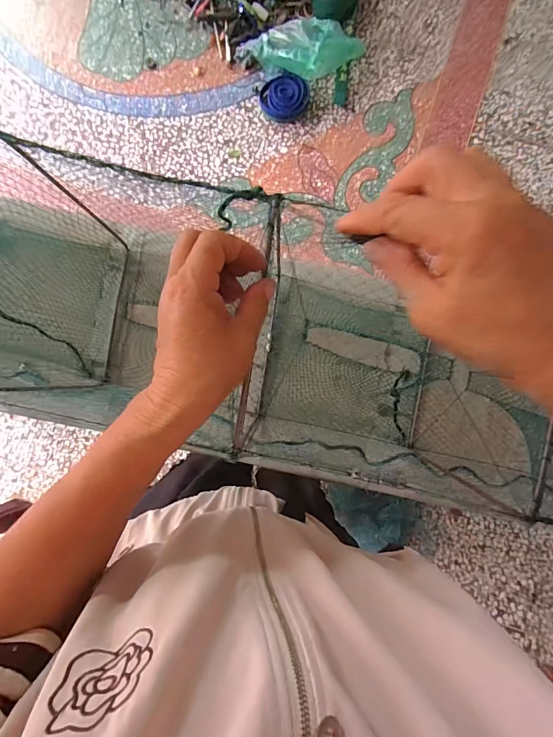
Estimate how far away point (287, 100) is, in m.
1.190
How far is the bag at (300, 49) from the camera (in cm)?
118.2
